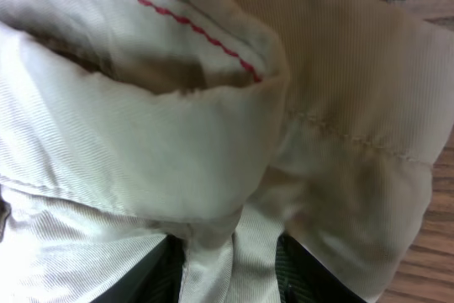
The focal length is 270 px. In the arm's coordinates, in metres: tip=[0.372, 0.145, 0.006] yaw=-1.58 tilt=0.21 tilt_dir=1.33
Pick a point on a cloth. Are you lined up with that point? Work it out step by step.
Cloth: at (217, 122)
Going straight down, the gripper lands at: (231, 238)
Gap right in the picture ~ -0.004 m
Gap up in the picture ~ 0.045 m
Picture right, in the arm's axes = (cos(yaw), sin(yaw)) = (cos(-1.58), sin(-1.58)) = (-0.009, -1.000)
Picture up, in the arm's axes = (-sin(yaw), cos(yaw)) = (1.000, -0.009)
Move = gap right * picture right + gap up * picture up = -0.004 * (-0.009, -1.000) + 0.045 * (1.000, -0.009) = (0.045, 0.004) m
New position = tip + move = (0.372, 0.145) + (0.045, 0.004) = (0.417, 0.149) m
Length of the move = sqrt(0.045**2 + 0.004**2) = 0.045 m
Lined up (within 0.02 m)? 0.045 >= 0.02, so no
